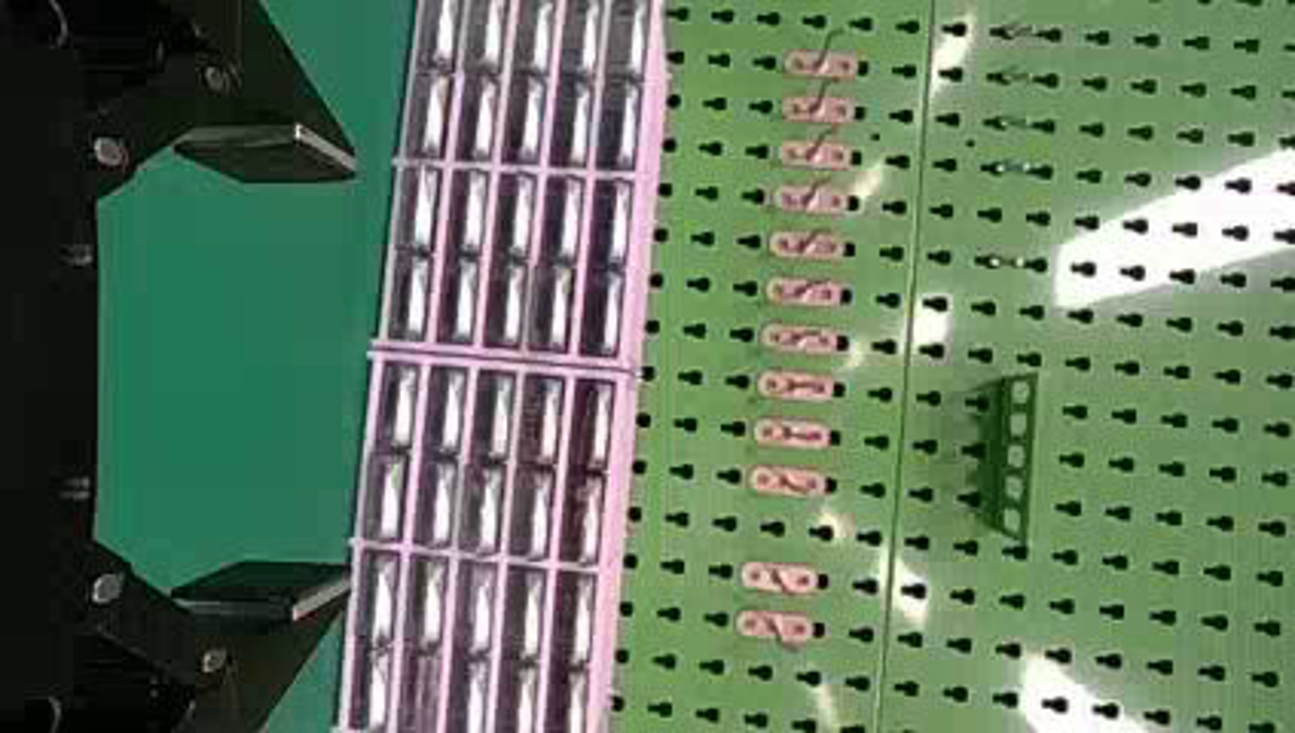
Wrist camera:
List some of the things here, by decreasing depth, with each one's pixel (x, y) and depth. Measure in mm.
- green metal bracket: [1012, 401], 650 mm
- green pegboard: [1018, 459], 638 mm
- pink storage rack: [493, 487], 547 mm

